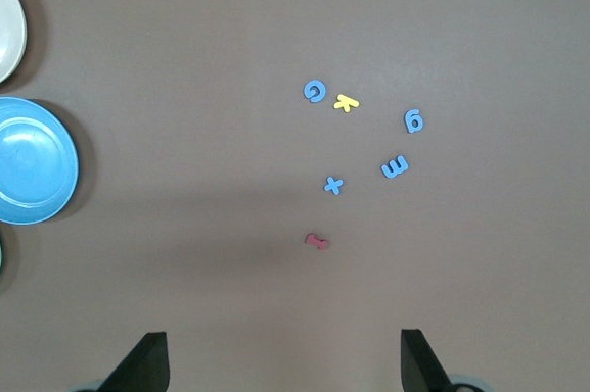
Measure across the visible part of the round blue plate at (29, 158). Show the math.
Actual size ≈ 19.1 cm
Edge pixels: (29, 101), (29, 224)
Size in pixels = 224 - 101 = 123 px
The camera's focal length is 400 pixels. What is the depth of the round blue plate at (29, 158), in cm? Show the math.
Depth = focal length · actual size / size in pixels = 400 · 19.1 / 123 = 62.1 cm
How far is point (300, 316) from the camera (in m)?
0.66
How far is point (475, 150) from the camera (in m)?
0.60
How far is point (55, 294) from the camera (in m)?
0.67
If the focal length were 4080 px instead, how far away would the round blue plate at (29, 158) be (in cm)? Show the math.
Depth = focal length · actual size / size in pixels = 4080 · 19.1 / 123 = 633.6 cm
